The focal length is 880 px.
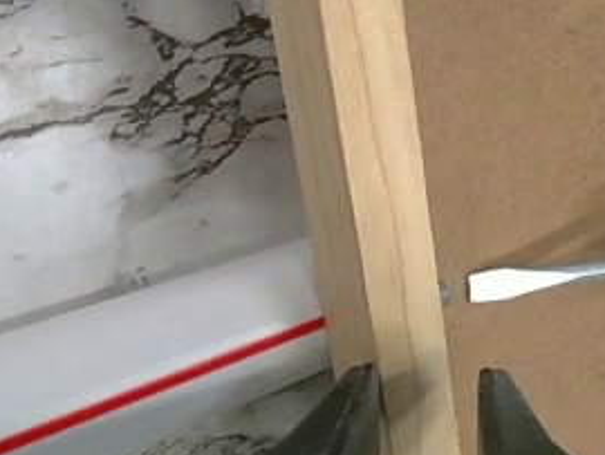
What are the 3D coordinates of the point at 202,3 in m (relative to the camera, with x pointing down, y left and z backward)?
(-0.042, 0.018, -0.173)

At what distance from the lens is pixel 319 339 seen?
160 mm

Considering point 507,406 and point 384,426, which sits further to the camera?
point 384,426

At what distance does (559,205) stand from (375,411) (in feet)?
0.21

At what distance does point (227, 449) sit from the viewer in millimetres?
182

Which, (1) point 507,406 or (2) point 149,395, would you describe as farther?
(2) point 149,395

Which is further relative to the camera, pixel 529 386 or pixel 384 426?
pixel 529 386

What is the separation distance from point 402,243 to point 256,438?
0.06 m

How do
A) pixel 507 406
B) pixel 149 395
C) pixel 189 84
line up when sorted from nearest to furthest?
pixel 507 406 → pixel 149 395 → pixel 189 84

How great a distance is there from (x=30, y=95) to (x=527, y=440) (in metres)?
0.10

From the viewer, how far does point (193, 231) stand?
0.17 metres

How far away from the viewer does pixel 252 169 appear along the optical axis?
0.18 meters

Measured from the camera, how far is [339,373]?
15.6cm

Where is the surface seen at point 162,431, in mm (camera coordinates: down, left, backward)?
(34, 22, -149)

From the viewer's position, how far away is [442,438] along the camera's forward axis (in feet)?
0.52

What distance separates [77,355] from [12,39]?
0.05 metres

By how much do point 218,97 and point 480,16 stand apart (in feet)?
0.17

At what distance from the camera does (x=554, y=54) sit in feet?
0.54

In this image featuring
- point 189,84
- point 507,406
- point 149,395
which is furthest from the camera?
point 189,84

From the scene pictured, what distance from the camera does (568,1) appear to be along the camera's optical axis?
0.16 meters

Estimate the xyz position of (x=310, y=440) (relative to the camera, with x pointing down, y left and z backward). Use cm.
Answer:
(2.6, -0.1, -10.9)

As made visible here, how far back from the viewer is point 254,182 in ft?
0.59

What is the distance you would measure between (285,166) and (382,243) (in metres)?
0.05
